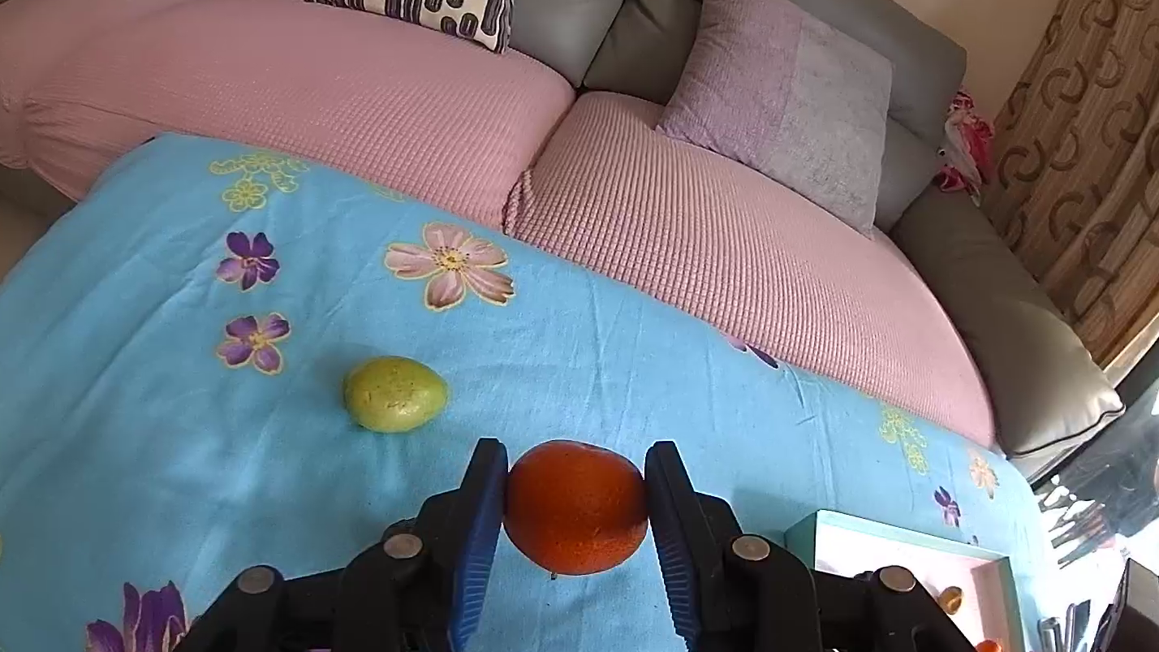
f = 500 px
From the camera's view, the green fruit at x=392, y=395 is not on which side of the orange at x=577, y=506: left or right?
right
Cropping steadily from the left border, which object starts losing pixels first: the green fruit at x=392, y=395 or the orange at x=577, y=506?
the green fruit
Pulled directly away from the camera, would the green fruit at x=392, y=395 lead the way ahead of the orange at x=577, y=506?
yes
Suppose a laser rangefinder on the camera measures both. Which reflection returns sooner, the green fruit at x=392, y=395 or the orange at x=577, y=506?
the orange
